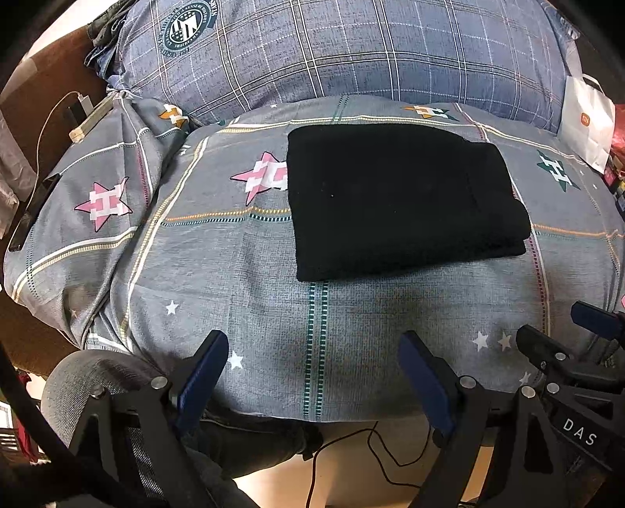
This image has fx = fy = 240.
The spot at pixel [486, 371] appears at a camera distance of 6.1 inches.
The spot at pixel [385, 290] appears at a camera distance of 7.4 inches.
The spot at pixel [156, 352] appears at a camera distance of 7.8 inches.
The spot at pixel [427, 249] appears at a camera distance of 5.9 inches.
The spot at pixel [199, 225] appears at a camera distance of 10.1 inches.
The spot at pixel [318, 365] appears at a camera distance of 7.1 inches.
